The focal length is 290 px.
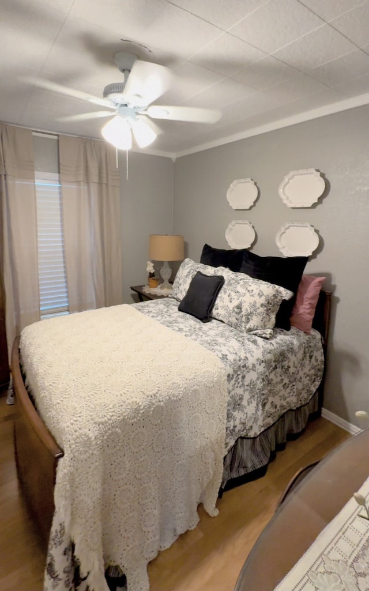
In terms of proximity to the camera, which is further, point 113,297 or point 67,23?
point 113,297

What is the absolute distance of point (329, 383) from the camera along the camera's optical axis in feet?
7.95

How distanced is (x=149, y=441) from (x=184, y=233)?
9.61 ft

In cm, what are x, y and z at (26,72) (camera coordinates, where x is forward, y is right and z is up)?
(176, -95, 134)

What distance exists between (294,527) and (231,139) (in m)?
3.13

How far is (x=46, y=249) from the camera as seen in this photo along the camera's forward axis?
10.2 feet

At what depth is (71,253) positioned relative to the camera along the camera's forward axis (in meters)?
3.19

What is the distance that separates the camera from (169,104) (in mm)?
2170

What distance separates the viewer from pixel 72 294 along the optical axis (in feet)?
10.7

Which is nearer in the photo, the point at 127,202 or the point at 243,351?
the point at 243,351

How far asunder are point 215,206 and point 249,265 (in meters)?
1.15

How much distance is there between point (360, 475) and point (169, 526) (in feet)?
3.21

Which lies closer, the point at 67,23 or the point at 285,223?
the point at 67,23

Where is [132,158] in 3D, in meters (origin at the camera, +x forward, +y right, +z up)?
(3.53, -0.63, 1.65)

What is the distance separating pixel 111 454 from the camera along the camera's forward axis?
115 centimetres

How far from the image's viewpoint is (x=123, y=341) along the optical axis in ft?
5.92

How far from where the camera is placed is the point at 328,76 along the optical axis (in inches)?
68.0

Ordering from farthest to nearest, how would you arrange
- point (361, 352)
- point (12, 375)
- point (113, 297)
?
1. point (113, 297)
2. point (361, 352)
3. point (12, 375)

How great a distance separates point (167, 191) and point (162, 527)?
11.6 feet

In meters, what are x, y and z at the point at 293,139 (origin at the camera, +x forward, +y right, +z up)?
(2.45, 0.91, 1.30)

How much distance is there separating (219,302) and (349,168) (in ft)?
4.40

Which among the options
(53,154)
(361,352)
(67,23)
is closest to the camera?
(67,23)

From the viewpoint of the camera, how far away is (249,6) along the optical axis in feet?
3.84
